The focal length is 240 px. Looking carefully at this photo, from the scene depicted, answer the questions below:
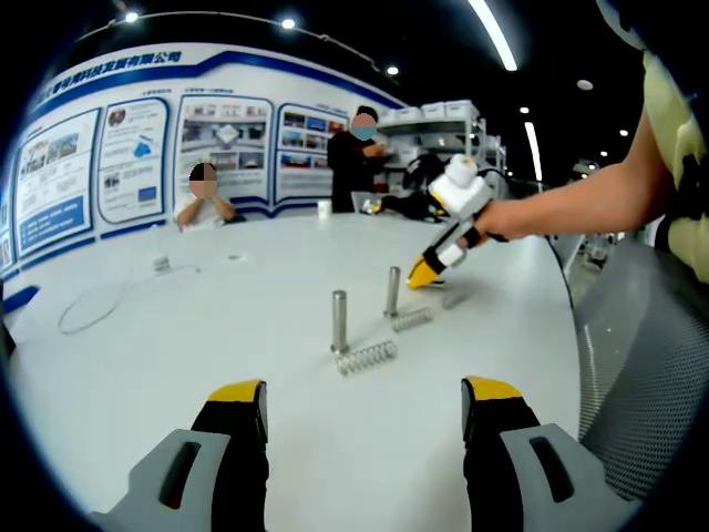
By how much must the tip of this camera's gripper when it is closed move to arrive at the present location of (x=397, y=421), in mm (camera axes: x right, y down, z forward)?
(22, 42, 17)

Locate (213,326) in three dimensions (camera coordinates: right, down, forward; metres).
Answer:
(-0.163, 0.061, 0.220)

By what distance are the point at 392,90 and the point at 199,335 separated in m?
3.951

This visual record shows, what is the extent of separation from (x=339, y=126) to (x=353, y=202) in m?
1.588

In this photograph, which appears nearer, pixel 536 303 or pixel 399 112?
pixel 536 303

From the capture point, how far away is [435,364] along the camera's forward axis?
189 mm

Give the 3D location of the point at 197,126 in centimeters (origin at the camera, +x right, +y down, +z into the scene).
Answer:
(-140.4, -125.7, 138.0)

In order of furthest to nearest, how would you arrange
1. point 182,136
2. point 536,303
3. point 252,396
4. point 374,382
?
1. point 182,136
2. point 536,303
3. point 374,382
4. point 252,396

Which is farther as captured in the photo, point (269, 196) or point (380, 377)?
point (269, 196)

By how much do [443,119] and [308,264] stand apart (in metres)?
2.385

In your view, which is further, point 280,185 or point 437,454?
point 280,185

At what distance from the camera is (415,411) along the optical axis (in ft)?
0.462

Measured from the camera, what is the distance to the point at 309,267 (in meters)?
0.420

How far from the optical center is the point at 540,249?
769 mm

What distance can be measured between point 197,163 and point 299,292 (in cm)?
203.3

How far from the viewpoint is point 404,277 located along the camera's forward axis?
0.393 meters

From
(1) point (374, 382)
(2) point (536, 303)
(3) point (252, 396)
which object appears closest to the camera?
(3) point (252, 396)

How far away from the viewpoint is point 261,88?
1635 mm

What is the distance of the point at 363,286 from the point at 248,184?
2120 millimetres

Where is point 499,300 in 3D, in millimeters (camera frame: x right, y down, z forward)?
(213, 44, 312)

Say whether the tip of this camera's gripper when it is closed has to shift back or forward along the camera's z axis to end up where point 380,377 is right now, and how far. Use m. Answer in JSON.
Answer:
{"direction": "forward", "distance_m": 0.060}

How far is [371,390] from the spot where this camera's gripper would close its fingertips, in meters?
0.055

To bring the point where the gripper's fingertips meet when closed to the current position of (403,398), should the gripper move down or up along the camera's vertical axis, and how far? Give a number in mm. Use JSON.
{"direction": "down", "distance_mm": 35}

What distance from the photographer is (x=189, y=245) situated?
0.558m

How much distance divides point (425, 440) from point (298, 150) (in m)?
2.621

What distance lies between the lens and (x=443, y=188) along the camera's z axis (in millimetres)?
281

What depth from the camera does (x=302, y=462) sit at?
9.9 cm
